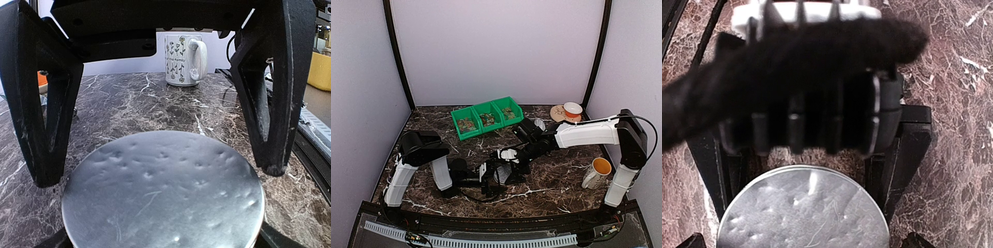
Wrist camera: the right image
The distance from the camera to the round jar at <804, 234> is 9.2 cm.
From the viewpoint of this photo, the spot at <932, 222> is 16.3 cm away.
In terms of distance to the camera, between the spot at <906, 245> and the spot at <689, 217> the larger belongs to the spot at <689, 217>.
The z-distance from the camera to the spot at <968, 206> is 16.8 cm.
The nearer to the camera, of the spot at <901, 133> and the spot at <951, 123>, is the spot at <901, 133>.
